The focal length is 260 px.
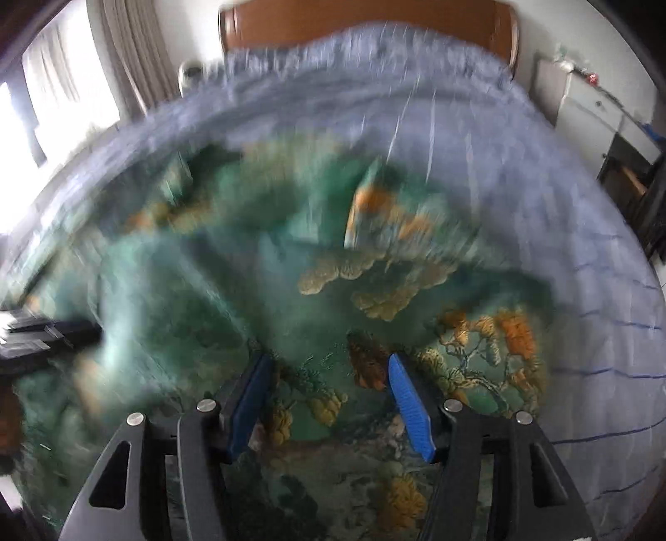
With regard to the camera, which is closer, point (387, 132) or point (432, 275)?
point (432, 275)

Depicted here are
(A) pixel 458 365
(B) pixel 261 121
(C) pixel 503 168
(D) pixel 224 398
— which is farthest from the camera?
(B) pixel 261 121

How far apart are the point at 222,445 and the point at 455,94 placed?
726 millimetres

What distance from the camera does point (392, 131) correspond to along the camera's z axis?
0.283m

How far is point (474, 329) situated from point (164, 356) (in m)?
0.173

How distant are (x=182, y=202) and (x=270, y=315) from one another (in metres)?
0.167

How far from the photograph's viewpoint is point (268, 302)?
0.137m

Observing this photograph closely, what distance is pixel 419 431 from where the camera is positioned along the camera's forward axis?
7.2 cm

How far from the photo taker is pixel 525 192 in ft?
0.639

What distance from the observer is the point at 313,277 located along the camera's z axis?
142 mm

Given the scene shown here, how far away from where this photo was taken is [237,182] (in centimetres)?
21.6

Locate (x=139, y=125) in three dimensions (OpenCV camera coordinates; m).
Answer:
(-0.744, -0.646, 0.658)

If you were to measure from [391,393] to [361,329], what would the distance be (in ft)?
0.117

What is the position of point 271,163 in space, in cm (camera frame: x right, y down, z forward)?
(-5.2, -11.7, 21.9)

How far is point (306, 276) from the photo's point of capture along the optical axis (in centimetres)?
14.3

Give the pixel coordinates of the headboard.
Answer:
(366, 16)

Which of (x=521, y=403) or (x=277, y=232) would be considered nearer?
(x=521, y=403)

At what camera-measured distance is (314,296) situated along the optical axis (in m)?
0.137
